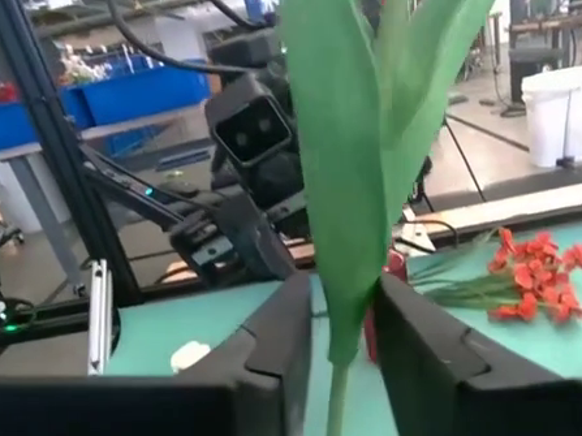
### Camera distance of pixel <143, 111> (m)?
2.07 m

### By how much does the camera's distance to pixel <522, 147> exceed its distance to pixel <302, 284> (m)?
3.28 m

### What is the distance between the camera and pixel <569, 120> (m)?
2.86 m

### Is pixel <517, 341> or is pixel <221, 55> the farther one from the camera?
Pixel <517, 341>

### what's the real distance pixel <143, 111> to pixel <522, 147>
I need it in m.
2.92 m

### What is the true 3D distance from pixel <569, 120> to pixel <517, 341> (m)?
3.10 m

